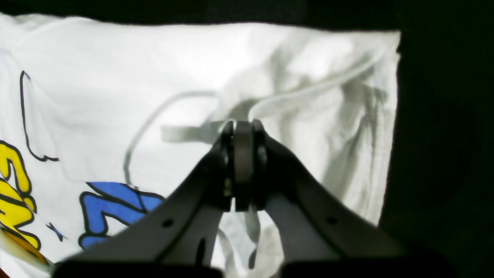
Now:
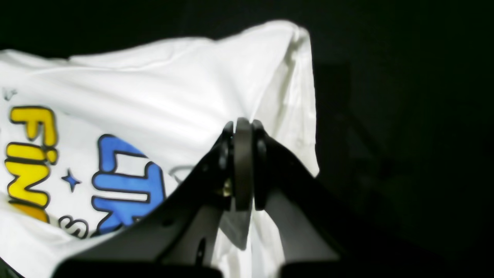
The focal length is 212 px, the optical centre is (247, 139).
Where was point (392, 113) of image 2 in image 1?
[485, 240]
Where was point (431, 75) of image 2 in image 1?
out of view
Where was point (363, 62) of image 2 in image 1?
[479, 169]
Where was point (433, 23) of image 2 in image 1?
out of view
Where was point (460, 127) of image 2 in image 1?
out of view
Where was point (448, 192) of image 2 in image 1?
out of view
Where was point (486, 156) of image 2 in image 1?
out of view
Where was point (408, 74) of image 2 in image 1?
out of view
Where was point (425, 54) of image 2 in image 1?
out of view
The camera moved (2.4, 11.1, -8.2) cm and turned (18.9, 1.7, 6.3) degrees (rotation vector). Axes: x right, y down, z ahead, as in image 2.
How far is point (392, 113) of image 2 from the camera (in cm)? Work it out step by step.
Same point in image 1: (485, 240)
Lens distortion: too large to triangulate
Depth: about 19.2 cm
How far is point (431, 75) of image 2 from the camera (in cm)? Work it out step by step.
Same point in image 1: out of view, so can't triangulate
Depth: about 19.0 cm
